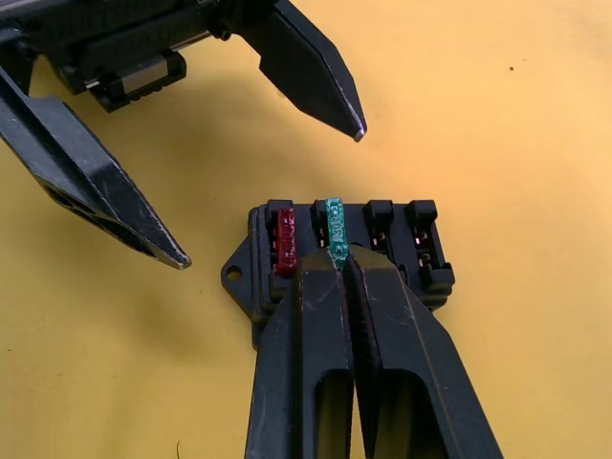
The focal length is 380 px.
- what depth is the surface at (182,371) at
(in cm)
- 12.3cm, roughly.
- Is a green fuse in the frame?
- yes
